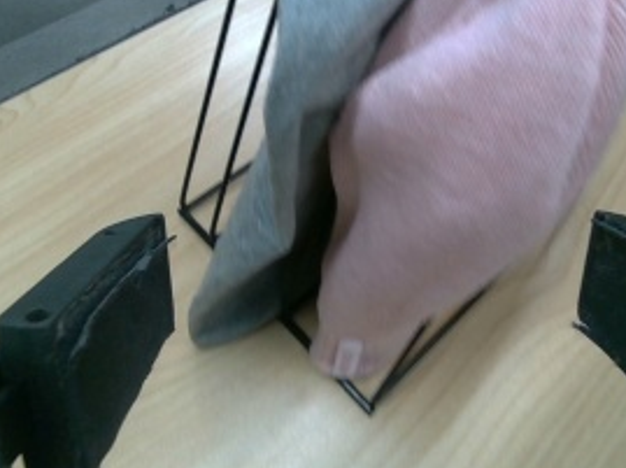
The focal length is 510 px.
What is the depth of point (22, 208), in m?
0.308
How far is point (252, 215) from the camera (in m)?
0.176
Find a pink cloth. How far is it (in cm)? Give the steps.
Pixel: (473, 131)
Edge pixels: (366, 79), (574, 200)
Apparent span = sqrt((574 - 366)**2 + (200 - 79)**2) = 241 px
Actual span ~ 6.8 cm
Depth = focal length * actual span / apparent span = 510 * 6.8 / 241 = 14.4 cm
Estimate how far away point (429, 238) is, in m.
0.152
